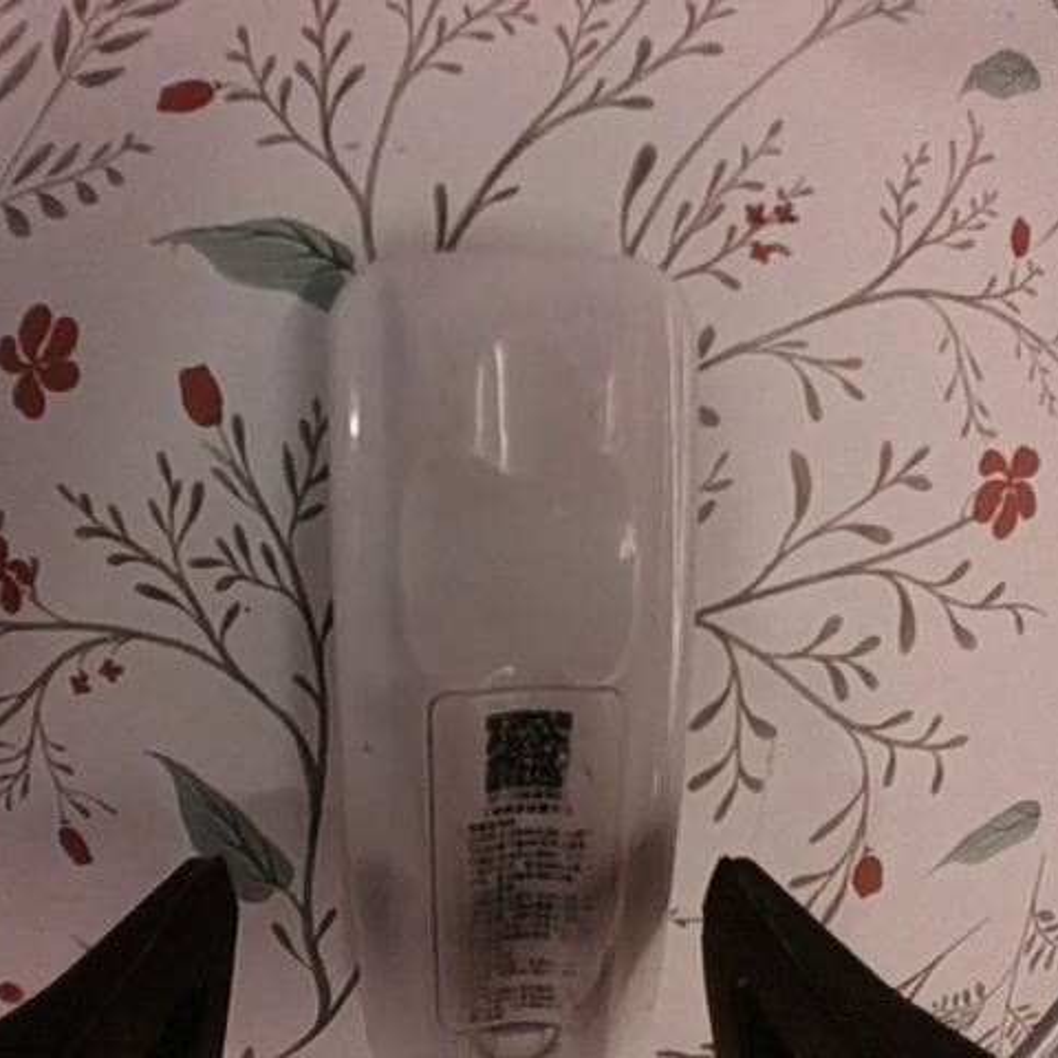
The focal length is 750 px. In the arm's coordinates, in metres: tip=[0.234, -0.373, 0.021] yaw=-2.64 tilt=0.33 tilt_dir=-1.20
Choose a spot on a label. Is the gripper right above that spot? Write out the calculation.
Label: at (525, 759)
Spot straight below the gripper: (470, 906)
Offset right in the image ≈ 0.007 m
Offset up in the image ≈ 0.023 m
Image right, in the arm's axes = (cos(yaw), sin(yaw)) = (cos(-2.64), sin(-2.64)) = (-0.877, -0.481)
Image up, in the arm's axes = (-sin(yaw), cos(yaw)) = (0.481, -0.877)
Move = offset right · image right + offset up · image up = 0.007 · (-0.877, -0.481) + 0.023 · (0.481, -0.877) = (0.005, -0.024) m
New position = tip + move = (0.234, -0.373) + (0.005, -0.024) = (0.239, -0.397) m
Length of the move = √(0.005² + (-0.024)²) = 0.025 m
Lined up (within 0.02 m)? 0.025 ≥ 0.02, so no
